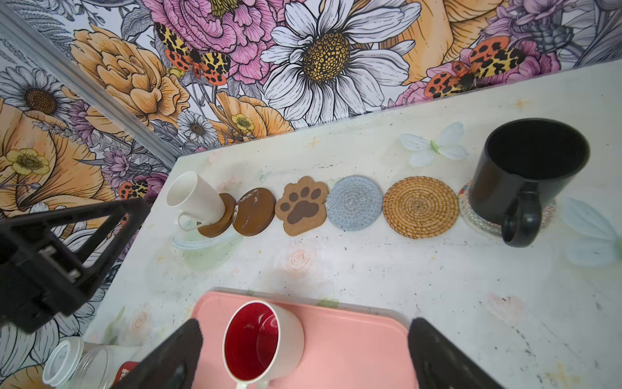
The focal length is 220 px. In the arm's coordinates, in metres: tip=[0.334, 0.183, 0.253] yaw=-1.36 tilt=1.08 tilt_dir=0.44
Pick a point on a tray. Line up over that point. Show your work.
Tray: pixel (355, 354)
Going straight down, the gripper lands at: (375, 346)
Gap right in the image: about -0.028 m
Gap up in the image: about -0.008 m
Image right, in the arm's axes = (cos(yaw), sin(yaw)) = (cos(-1.36), sin(-1.36)) = (0.209, -0.978)
Image up, in the arm's axes = (-sin(yaw), cos(yaw)) = (0.978, 0.209)
Move = gap right * image right + gap up * image up = -0.028 * (0.209, -0.978) + (-0.008) * (0.978, 0.209) = (-0.014, 0.026) m
Goal = tip + move = (0.334, 0.183) + (-0.014, 0.026) = (0.320, 0.209) m
Length of the move = sqrt((-0.014)^2 + 0.026^2) = 0.030 m
Already lined up (within 0.02 m)? 0.030 >= 0.02, so no
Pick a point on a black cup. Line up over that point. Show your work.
Black cup: pixel (536, 151)
Going straight down, the gripper lands at: (375, 346)
Gap right in the image: about 0.224 m
Gap up in the image: about 0.177 m
Image right, in the arm's axes = (cos(yaw), sin(yaw)) = (cos(-1.36), sin(-1.36)) = (0.209, -0.978)
Image up, in the arm's axes = (-sin(yaw), cos(yaw)) = (0.978, 0.209)
Move = gap right * image right + gap up * image up = 0.224 * (0.209, -0.978) + 0.177 * (0.978, 0.209) = (0.220, -0.182) m
Goal = tip + move = (0.334, 0.183) + (0.220, -0.182) = (0.554, 0.001) m
Length of the move = sqrt(0.220^2 + (-0.182)^2) = 0.286 m
Already lined up (within 0.02 m)? 0.286 >= 0.02, so no
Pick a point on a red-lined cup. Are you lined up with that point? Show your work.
Red-lined cup: pixel (264, 335)
Going straight down, the gripper lands at: (375, 346)
Gap right in the image: about -0.163 m
Gap up in the image: about 0.017 m
Image right, in the arm's axes = (cos(yaw), sin(yaw)) = (cos(-1.36), sin(-1.36)) = (0.209, -0.978)
Image up, in the arm's axes = (-sin(yaw), cos(yaw)) = (0.978, 0.209)
Move = gap right * image right + gap up * image up = -0.163 * (0.209, -0.978) + 0.017 * (0.978, 0.209) = (-0.017, 0.163) m
Goal = tip + move = (0.334, 0.183) + (-0.017, 0.163) = (0.317, 0.346) m
Length of the move = sqrt((-0.017)^2 + 0.163^2) = 0.164 m
Lined up (within 0.02 m)? 0.164 >= 0.02, so no
